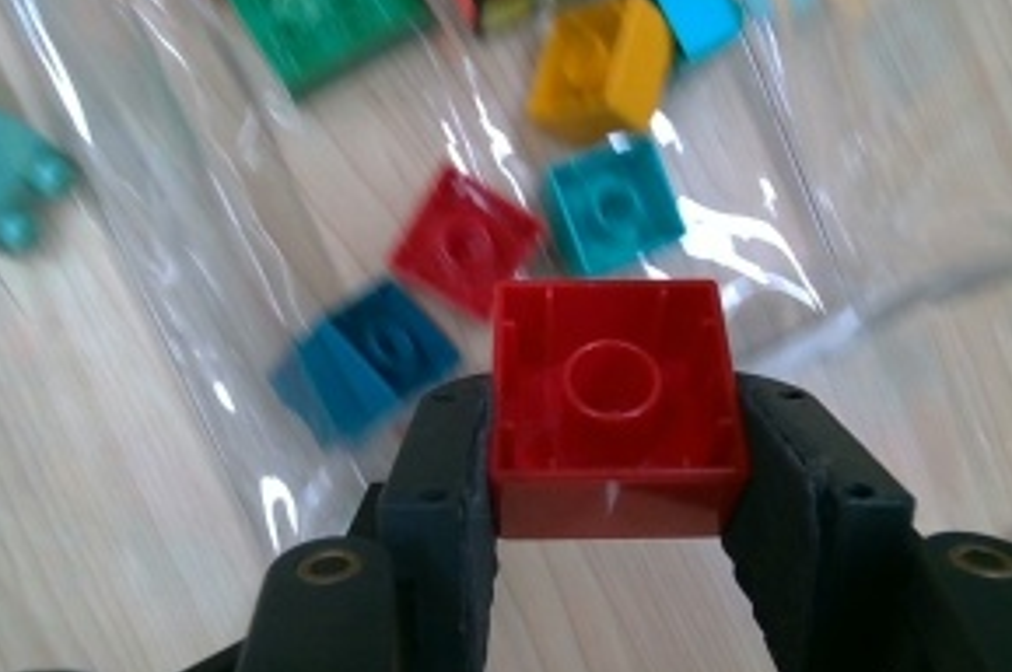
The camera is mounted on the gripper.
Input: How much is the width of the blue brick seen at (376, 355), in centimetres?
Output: 2.8cm.
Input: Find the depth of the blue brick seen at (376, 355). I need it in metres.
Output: 0.191m.
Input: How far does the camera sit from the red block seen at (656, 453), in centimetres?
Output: 9.5cm.
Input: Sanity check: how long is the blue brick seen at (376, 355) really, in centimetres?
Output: 4.5cm.
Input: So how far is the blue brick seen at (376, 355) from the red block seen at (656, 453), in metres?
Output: 0.113m.
